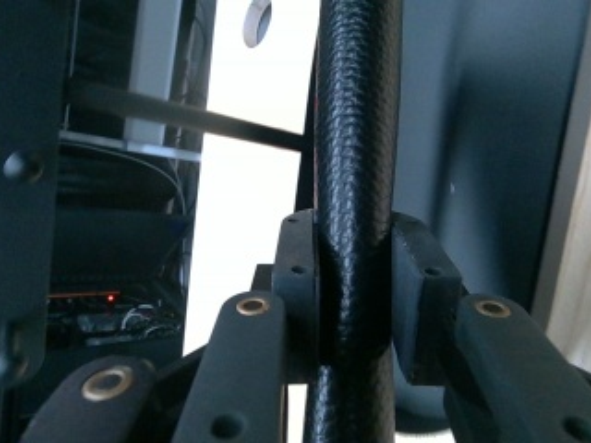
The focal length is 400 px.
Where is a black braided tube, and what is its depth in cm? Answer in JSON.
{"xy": [349, 416], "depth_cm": 8.7}
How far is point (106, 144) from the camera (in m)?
1.352
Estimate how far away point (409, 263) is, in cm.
8.3
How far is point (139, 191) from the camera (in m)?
1.615
